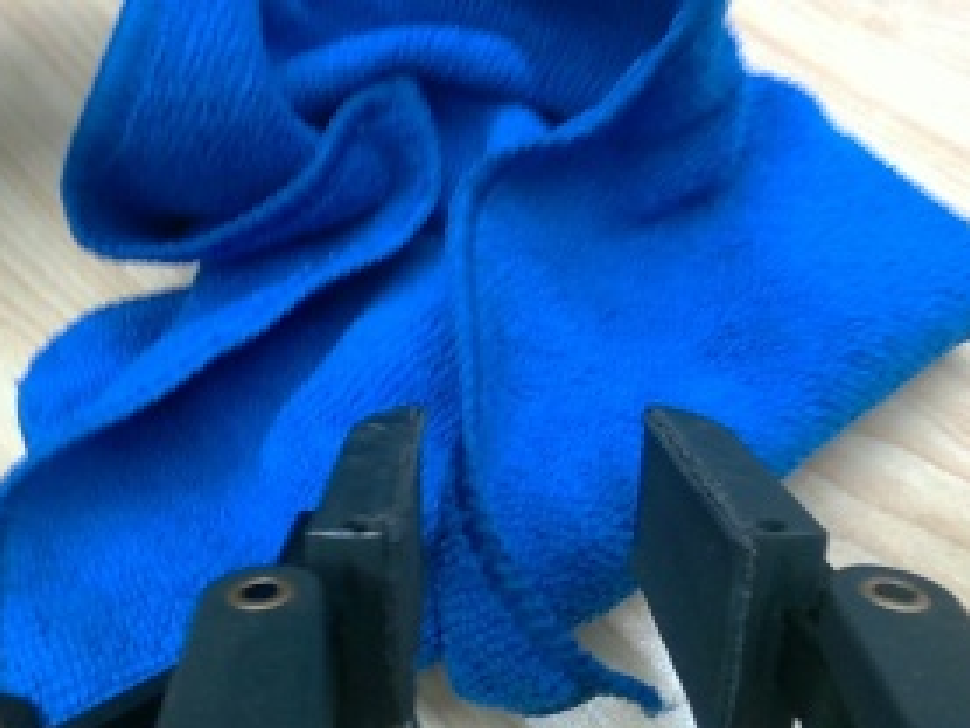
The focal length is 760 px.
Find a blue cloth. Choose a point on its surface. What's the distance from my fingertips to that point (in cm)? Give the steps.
Where the fingertips would meet: at (527, 463), depth ≈ 11.2 cm
Blue cloth: at (597, 260), depth ≈ 14.6 cm
Forward = object depth - fingertip depth = 14.6 - 11.2 = 3.4 cm
Right of the fingertips ≈ 1.6 cm
Down from the fingertips ≈ -3.7 cm
Distance = √(forward² + right² + down²) = √(3.4² + 1.6² + (-3.7)²) = 5.3 cm
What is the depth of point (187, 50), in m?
0.129
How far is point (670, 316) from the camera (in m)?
0.140
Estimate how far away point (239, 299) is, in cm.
16.1
